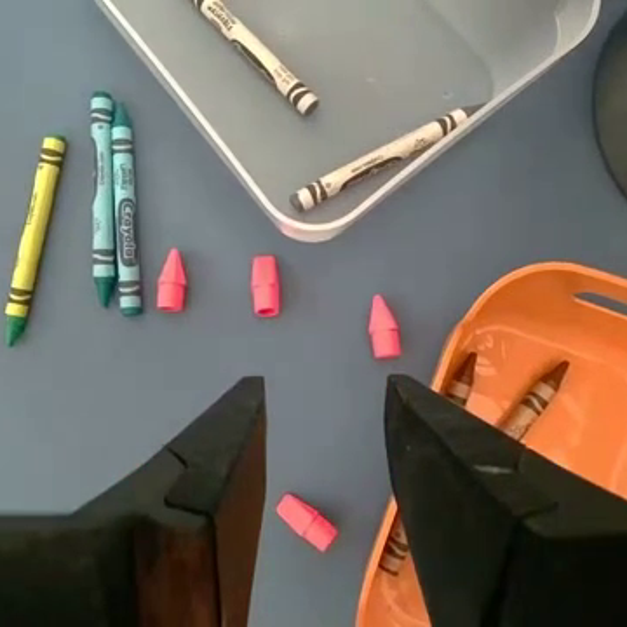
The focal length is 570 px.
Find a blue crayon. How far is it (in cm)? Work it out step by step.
Location: (129, 289)
Endpoints: (119, 105), (130, 315)
Size in pixels = √((130 − 119)² + (315 − 105)²) = 210 px
Physical size ≈ 9.0 cm
Distance from the camera = focal length × physical size ÷ size in pixels = 570 × 9.0 ÷ 210 = 24.4 cm
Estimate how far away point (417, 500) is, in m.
0.088
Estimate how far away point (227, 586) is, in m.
0.067
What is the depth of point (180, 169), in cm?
24.3
